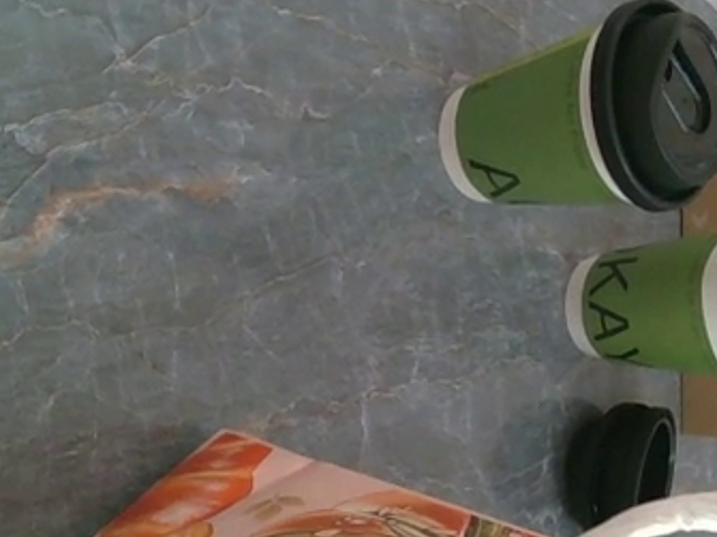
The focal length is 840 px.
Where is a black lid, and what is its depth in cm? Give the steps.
Pixel: (660, 69)
Endpoints: (662, 1), (662, 208)
Size in pixels = 208 − 1 = 207 px
Real size ≈ 8.5 cm
Depth = focal length × real size / size in pixels = 840 × 8.5 / 207 = 34.5 cm
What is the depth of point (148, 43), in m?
0.313
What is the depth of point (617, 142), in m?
0.336
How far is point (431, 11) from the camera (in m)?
0.413
